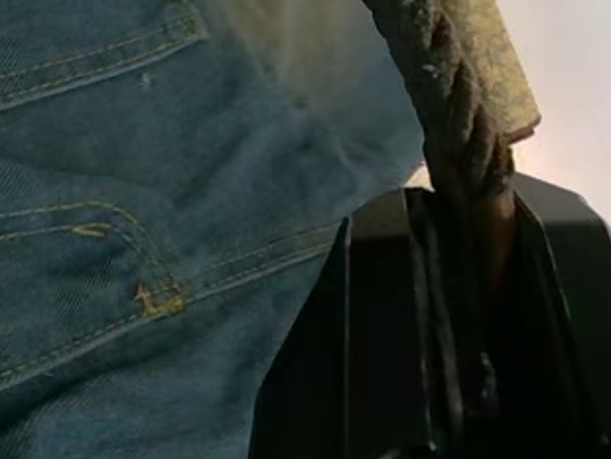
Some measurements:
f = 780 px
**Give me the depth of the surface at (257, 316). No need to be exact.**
29 cm

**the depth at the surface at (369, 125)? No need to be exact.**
39 cm

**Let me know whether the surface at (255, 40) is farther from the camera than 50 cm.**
nope

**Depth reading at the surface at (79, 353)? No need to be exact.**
23 cm

